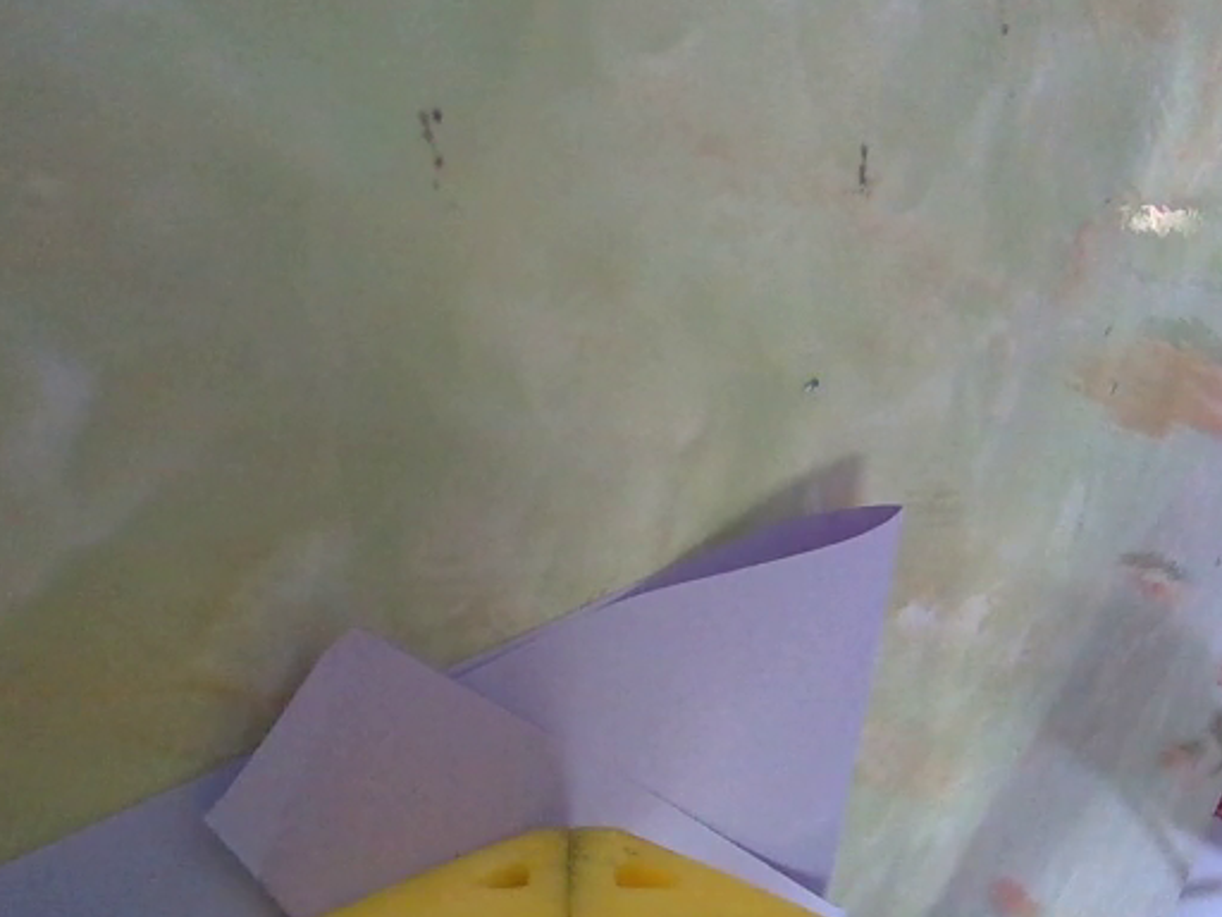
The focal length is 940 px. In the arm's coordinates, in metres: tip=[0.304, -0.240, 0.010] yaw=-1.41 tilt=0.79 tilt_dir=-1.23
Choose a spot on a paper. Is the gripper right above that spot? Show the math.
Paper: pixel (385, 774)
Going straight down, the gripper lands at: (569, 818)
Offset right in the image ≈ -0.022 m
Offset up in the image ≈ 0.019 m
Image right, in the arm's axes = (cos(yaw), sin(yaw)) = (cos(-1.41), sin(-1.41)) = (0.160, -0.987)
Image up, in the arm's axes = (-sin(yaw), cos(yaw)) = (0.987, 0.160)
Move = offset right × image right + offset up × image up = -0.022 × (0.160, -0.987) + 0.019 × (0.987, 0.160) = (0.015, 0.025) m
New position = tip + move = (0.304, -0.240) + (0.015, 0.025) = (0.319, -0.215) m
Distance to move = √(0.015² + 0.025²) = 0.029 m
Lined up (within 0.02 m)? 0.029 ≥ 0.02, so no
